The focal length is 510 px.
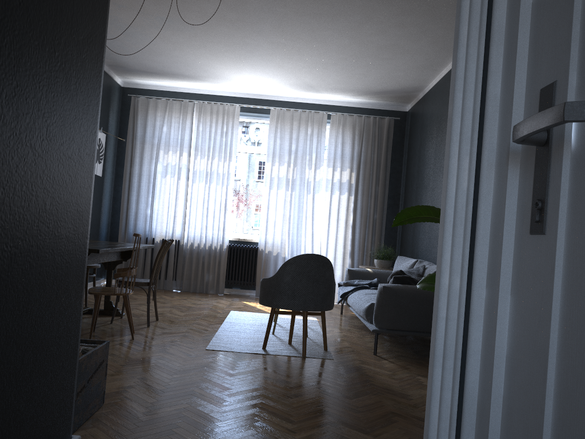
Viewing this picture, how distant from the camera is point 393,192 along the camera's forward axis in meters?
7.62

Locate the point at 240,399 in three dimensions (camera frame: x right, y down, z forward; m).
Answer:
(-0.29, 0.96, 2.83)

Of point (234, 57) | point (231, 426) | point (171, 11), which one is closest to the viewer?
point (231, 426)

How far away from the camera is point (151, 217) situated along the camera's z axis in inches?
290

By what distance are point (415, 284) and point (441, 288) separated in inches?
145

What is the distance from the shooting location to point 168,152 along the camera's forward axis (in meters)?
7.41

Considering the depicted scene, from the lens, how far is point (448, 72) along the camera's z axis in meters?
5.76

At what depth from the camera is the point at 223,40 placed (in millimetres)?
5525

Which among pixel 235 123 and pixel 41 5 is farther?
pixel 235 123

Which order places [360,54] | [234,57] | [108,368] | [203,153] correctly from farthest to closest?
[203,153] > [234,57] > [360,54] > [108,368]

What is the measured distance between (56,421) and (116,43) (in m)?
5.10

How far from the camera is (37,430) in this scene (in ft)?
5.52

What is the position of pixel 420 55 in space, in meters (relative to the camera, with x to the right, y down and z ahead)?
(1.39, -1.87, 5.49)

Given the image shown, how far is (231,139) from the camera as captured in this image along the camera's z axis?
7367mm

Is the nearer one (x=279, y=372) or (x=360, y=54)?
(x=279, y=372)

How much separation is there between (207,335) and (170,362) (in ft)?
3.24

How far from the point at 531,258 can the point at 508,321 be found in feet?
0.37

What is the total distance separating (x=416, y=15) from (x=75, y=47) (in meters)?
3.61

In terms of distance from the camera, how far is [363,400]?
299cm

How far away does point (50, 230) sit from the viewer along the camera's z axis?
1.66m

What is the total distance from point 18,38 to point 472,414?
1.43 meters

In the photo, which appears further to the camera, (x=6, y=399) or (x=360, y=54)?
(x=360, y=54)

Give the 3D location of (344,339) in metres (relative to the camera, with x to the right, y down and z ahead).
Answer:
(0.50, 1.06, 4.80)
